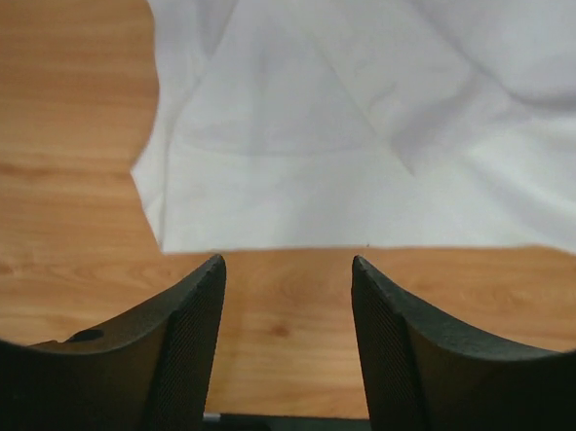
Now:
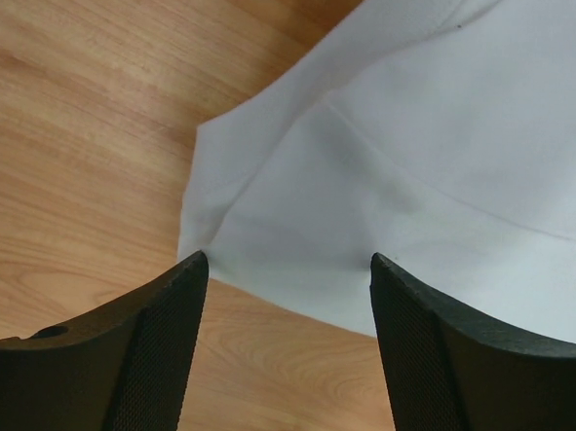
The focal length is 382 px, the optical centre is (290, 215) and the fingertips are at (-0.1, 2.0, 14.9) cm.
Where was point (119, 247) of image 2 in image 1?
[128, 241]
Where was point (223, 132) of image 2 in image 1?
[142, 169]
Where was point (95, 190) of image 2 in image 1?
[104, 216]
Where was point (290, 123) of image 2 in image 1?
[166, 155]
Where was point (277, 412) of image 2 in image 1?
[270, 314]
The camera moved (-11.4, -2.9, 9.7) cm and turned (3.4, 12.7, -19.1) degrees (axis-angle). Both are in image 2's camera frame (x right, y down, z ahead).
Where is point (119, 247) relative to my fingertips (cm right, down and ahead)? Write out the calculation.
Same point in image 1: (128, 241)
Lens distortion: small
Corrected for the turn = (128, 241) rotated by (-3.4, -12.7, 19.1) degrees = (13, 191)
Shift in x = 13 − 119 = -106 px
Pixels from centre = 13 − 290 = -277 px
Depth = (focal length × move right − pixels from centre × move ahead) ÷ shift = (382 × (-11.4) − (-277) × 9.7) ÷ (-106) = (-4354.8 − (-2686.9)) ÷ (-106) = -1667.9 ÷ (-106) = 15.7 cm
Right of the camera = (x − centre x) × depth ÷ focal length = (119 − 290) × 15.7 ÷ 382 = -7.0 cm
Down from the camera = (y − centre y) × depth ÷ focal length = (247 − 215) × 15.7 ÷ 382 = 1.3 cm
Offset = (right, down, depth) − fingertips = (-7.0, 1.3, 15.7) − (-0.1, 2.0, 14.9) = (-6.9, -0.7, 0.8) cm
If I closed now, would that point be between the fingertips? no
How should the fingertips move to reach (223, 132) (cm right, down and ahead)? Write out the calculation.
Same point in image 1: (142, 169)
Lens distortion: small
Corrected for the turn = (142, 169) rotated by (-3.4, -12.7, 19.1) degrees = (61, 122)
Shift in x = 61 − 223 = -162 px
Pixels from centre = 61 − 290 = -229 px
Depth = (focal length × move right − pixels from centre × move ahead) ÷ shift = (382 × (-11.4) − (-229) × 9.7) ÷ (-162) = (-4354.8 − (-2221.3)) ÷ (-162) = -2133.5 ÷ (-162) = 13.2 cm
Right of the camera = (x − centre x) × depth ÷ focal length = (223 − 290) × 13.2 ÷ 382 = -2.3 cm
Down from the camera = (y − centre y) × depth ÷ focal length = (132 − 215) × 13.2 ÷ 382 = -2.9 cm
Offset = (right, down, depth) − fingertips = (-2.3, -2.9, 13.2) − (-0.1, 2.0, 14.9) = (-2.2, -4.9, -1.7) cm
If I closed now, would that point be between the fingertips? no
